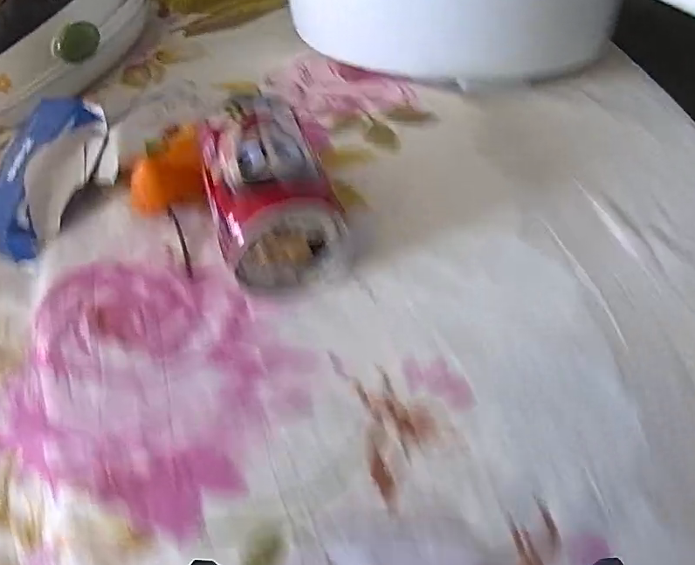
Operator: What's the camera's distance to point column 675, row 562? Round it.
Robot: Approximately 14 cm.
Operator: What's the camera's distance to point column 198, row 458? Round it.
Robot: Approximately 19 cm.
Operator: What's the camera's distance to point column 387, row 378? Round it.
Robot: Approximately 20 cm.
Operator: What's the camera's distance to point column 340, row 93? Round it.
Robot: Approximately 31 cm.
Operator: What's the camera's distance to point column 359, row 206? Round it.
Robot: Approximately 25 cm.
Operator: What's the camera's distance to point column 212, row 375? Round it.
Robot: Approximately 21 cm.
